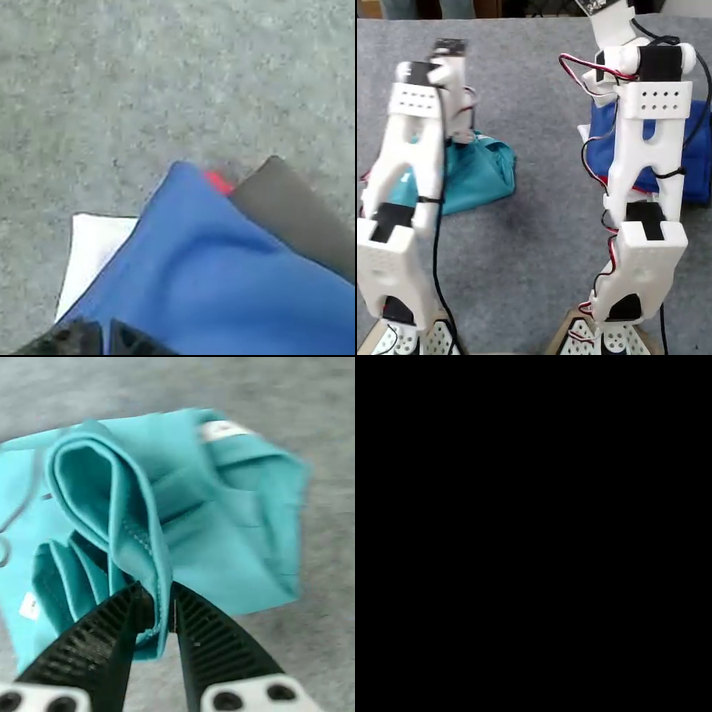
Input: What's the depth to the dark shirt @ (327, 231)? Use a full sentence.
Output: The picture puts the dark shirt @ (327, 231) at a depth of 27.8 cm.
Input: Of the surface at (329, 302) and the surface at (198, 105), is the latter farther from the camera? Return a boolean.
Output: True
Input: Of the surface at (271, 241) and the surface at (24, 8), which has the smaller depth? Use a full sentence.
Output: Weighing the surface at (271, 241) against the surface at (24, 8) for camera distance, the nearer is the surface at (271, 241).
